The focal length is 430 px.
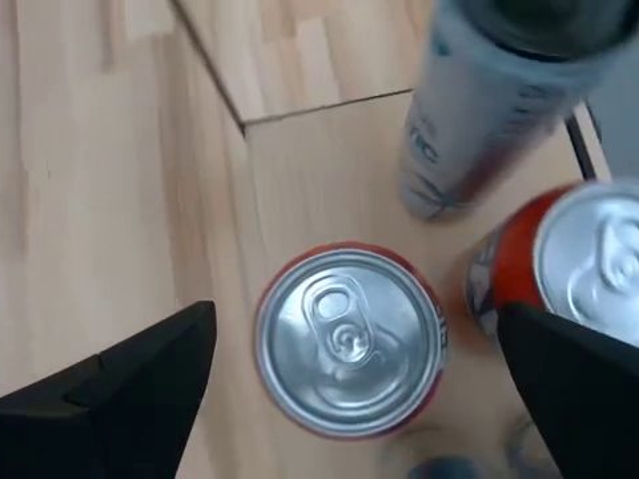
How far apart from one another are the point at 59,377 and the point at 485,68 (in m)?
0.118

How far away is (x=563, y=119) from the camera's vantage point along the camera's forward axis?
0.442 feet

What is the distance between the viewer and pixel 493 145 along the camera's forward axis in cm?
14.8

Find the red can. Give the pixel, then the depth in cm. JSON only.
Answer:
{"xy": [350, 338], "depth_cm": 12.7}

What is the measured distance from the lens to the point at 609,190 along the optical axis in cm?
13.3

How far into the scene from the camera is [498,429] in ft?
0.750

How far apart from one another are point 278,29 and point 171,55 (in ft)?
0.295

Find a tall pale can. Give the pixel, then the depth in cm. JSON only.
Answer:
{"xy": [485, 120], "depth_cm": 13.4}

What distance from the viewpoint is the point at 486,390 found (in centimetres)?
23.4

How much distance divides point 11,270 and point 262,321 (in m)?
0.284

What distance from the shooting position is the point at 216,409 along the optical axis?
0.939 ft

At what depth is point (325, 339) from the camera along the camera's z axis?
127 mm

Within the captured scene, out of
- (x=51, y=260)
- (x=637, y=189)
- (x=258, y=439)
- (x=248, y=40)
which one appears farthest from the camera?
(x=248, y=40)

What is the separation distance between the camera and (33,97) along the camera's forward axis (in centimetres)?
35.1

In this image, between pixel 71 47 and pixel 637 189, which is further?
pixel 71 47

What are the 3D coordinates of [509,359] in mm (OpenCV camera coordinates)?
(45, 29, 102)

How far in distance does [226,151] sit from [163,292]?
0.374ft

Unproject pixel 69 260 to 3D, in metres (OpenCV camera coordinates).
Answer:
(-0.184, 0.015, 0.318)
